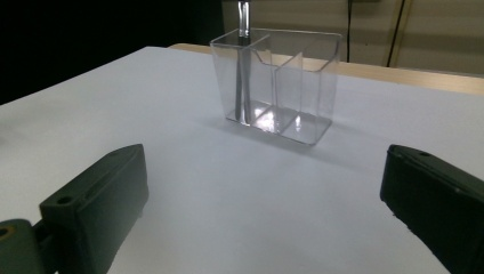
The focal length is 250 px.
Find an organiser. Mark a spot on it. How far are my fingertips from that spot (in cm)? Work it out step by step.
Where the fingertips would meet: at (261, 150), depth ≈ 11.2 cm
Organiser: at (277, 77), depth ≈ 23.9 cm
Ahead = object depth - fingertip depth = 23.9 - 11.2 = 12.7 cm
Right of the fingertips ≈ 2.6 cm
Down from the fingertips ≈ -6.4 cm
Distance = sqrt(ahead^2 + right^2 + down^2) = sqrt(12.7^2 + 2.6^2 + (-6.4)^2) = 14.5 cm
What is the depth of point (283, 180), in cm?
23.1
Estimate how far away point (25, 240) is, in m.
0.050
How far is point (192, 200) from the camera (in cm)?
22.7
